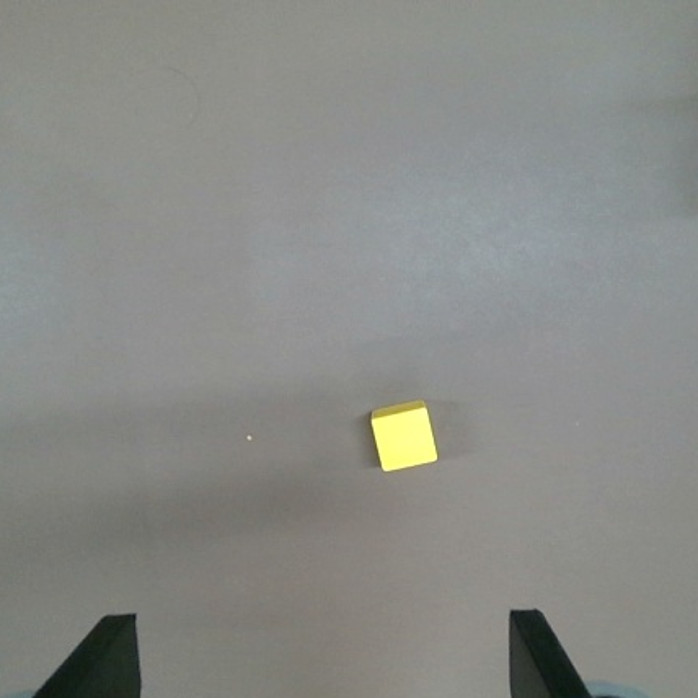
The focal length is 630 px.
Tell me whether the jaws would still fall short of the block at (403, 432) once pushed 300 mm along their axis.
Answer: Yes
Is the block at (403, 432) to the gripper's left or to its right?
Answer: Right
